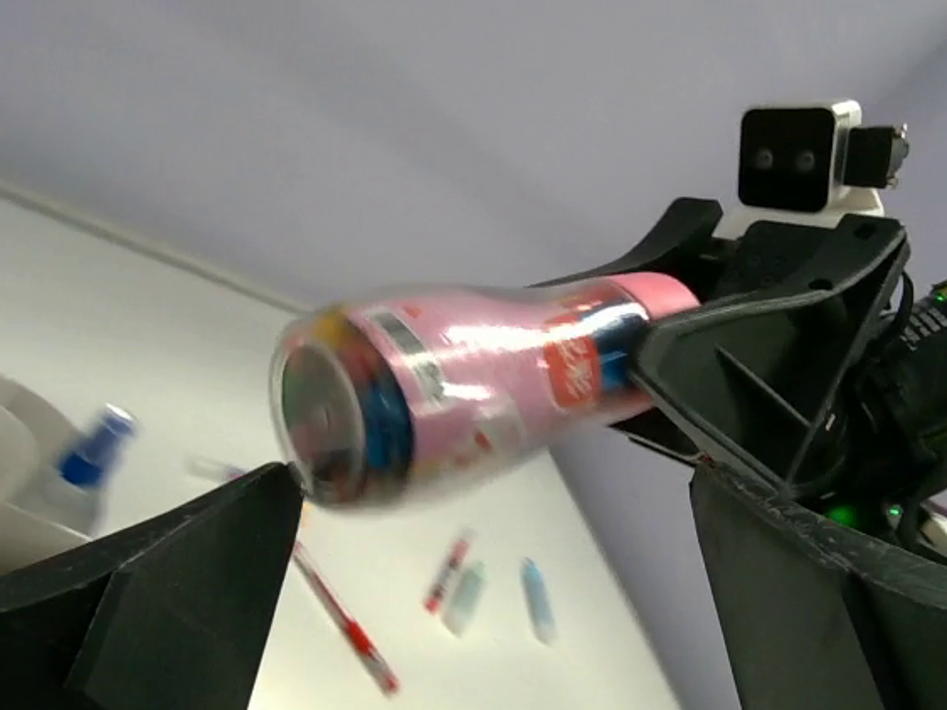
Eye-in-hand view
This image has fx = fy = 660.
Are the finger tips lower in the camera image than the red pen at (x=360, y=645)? No
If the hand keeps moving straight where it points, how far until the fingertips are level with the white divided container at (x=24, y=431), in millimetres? About 105 mm
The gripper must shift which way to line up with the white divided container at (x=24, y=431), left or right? Left
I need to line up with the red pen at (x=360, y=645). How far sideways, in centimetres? Left by 12.2 cm
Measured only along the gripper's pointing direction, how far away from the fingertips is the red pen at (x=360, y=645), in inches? About 3.9 in
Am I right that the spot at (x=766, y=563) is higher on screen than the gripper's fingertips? No
